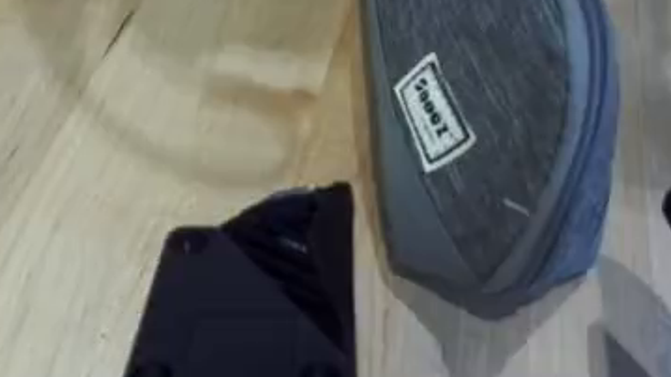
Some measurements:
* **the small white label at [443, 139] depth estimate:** 21 centimeters
